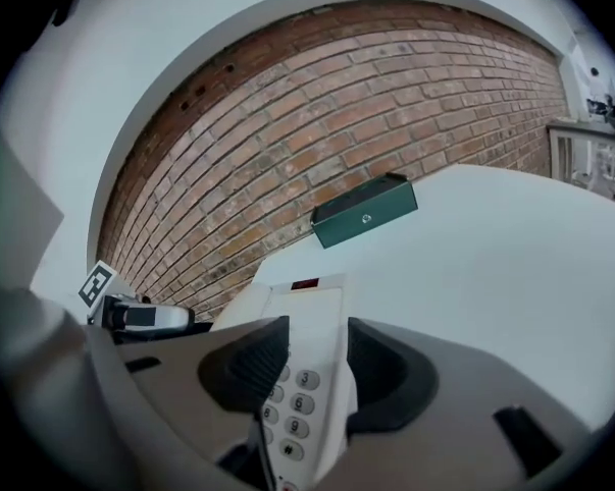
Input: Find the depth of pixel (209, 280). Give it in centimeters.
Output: about 64.0 centimeters
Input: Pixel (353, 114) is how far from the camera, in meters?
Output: about 0.355 meters
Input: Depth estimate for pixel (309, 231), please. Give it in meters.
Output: about 0.519 meters
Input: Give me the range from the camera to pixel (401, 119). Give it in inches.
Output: about 13.6 inches
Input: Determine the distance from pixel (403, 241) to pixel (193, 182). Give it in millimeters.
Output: about 647 millimeters
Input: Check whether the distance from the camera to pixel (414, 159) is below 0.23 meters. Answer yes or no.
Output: no
